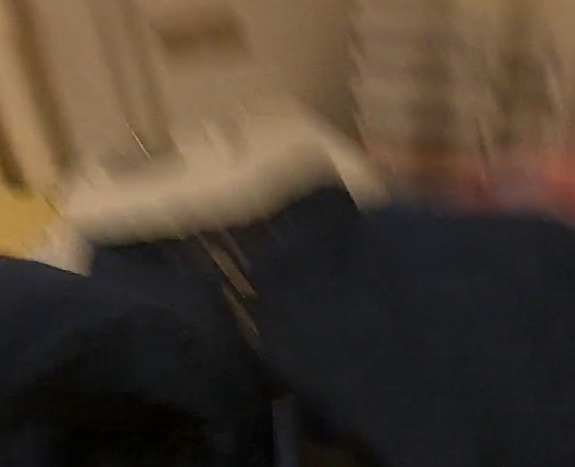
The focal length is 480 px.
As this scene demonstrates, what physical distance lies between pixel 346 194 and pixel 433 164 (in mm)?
533

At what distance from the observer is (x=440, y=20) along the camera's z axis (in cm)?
70.2

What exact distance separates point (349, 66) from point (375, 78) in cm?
29.1

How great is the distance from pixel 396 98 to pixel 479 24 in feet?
0.641

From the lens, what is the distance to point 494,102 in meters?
0.646

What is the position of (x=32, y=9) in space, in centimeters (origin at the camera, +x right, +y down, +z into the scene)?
(-47.9, -45.9, 78.5)

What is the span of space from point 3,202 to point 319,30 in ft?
2.462

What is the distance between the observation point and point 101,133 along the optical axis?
3.138 ft

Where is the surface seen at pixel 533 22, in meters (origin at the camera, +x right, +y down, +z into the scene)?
(0.331, -0.289, 0.544)

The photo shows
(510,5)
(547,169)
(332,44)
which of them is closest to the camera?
(547,169)

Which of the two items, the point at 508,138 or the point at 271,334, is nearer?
the point at 271,334

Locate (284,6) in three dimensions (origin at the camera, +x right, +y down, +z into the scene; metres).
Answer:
(0.004, -0.485, 0.954)

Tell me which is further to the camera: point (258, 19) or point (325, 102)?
point (325, 102)

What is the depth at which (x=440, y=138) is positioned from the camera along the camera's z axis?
2.576 feet

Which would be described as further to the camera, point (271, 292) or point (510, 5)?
point (510, 5)

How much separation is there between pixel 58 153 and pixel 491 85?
81.5 centimetres

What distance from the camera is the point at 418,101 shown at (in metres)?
0.765

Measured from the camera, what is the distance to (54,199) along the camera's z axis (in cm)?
85.5

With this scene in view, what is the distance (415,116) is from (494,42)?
19.9 cm

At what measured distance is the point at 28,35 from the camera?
80.7 centimetres

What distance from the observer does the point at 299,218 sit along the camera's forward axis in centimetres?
31.5

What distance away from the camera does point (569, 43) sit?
1.371ft

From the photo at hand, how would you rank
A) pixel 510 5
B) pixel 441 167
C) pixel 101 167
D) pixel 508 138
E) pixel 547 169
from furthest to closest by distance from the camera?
pixel 101 167 → pixel 441 167 → pixel 508 138 → pixel 510 5 → pixel 547 169
